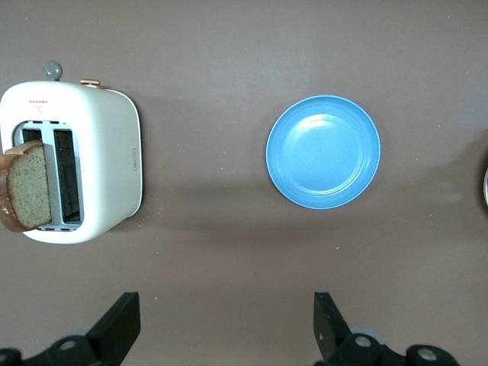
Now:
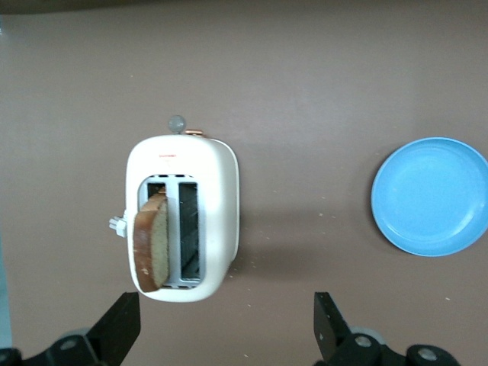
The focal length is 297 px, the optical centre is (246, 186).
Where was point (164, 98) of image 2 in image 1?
[63, 45]
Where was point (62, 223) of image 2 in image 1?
out of view
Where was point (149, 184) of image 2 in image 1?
[24, 129]
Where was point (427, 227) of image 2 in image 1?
[319, 182]
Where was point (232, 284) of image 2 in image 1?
[140, 233]
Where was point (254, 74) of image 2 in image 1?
[155, 23]
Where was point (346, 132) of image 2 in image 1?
[247, 87]
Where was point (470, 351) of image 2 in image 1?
[352, 292]
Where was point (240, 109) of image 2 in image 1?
[142, 60]
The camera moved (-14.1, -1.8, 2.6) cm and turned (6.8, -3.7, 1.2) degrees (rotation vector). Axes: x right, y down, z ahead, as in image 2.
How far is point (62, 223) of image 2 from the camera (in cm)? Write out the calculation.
Match in image 1: out of view, so can't triangulate
Estimated depth ≈ 56.7 cm
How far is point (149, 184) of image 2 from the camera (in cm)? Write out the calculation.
Match in image 1: (24, 129)
Lens distortion: small
Without the rotation = (24, 129) rotated by (-6.8, 3.7, -1.2) degrees = (55, 171)
Shift in x = 55 - 149 = -94 px
Pixels from centre = 55 - 246 = -191 px
Depth = (focal length · move right - pixels from centre · move ahead) / shift = (297 · (-14.1) - (-191) · 2.6) / (-94) = (-4187.7 - (-496.6)) / (-94) = -3691.1 / (-94) = 39.3 cm
